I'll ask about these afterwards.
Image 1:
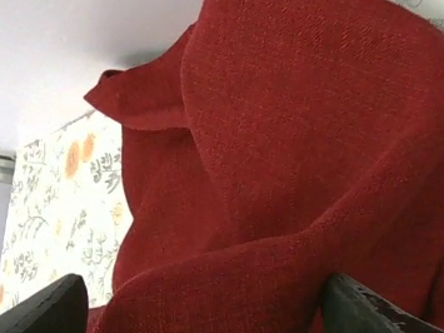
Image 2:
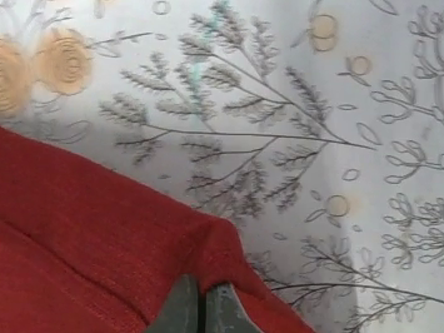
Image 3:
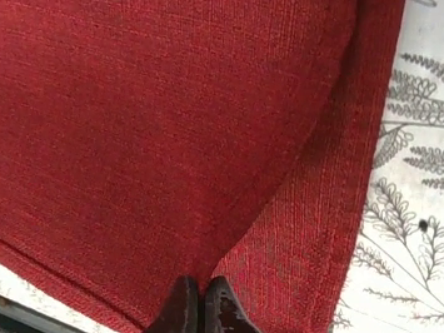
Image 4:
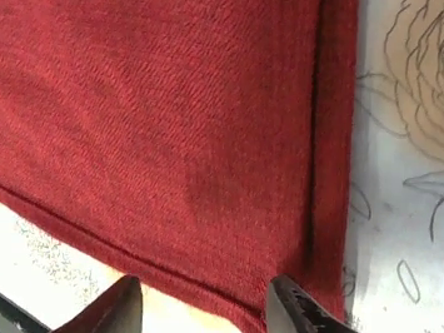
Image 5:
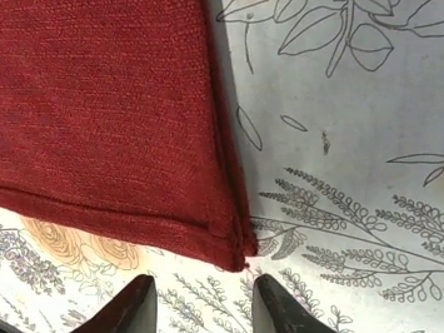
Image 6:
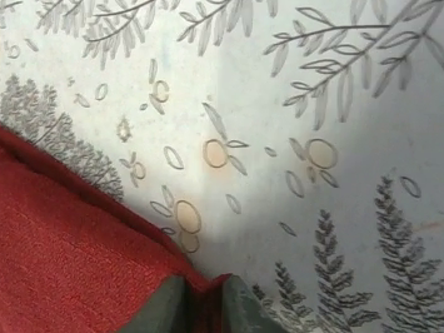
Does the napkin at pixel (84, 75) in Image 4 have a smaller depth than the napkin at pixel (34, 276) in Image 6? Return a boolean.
True

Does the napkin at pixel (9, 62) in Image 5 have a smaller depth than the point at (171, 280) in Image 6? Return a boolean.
False

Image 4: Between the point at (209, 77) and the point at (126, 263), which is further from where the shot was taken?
The point at (126, 263)

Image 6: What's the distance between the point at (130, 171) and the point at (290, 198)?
6.4 cm

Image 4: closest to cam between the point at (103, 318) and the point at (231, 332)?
The point at (103, 318)

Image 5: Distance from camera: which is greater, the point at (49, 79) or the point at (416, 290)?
The point at (49, 79)

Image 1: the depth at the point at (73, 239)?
47.5 cm

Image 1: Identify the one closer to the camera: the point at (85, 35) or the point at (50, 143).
The point at (85, 35)

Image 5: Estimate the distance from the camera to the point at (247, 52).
13.2 cm

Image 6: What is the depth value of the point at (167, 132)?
16.1 cm

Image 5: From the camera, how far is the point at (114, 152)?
17.4 cm

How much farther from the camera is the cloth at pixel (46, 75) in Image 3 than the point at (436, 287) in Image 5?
6.7 cm

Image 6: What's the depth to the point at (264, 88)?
13.4 cm

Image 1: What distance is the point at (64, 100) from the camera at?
47.3 cm

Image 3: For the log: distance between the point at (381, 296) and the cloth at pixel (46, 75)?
14.2 cm

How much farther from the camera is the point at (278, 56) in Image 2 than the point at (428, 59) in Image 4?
11.8 cm

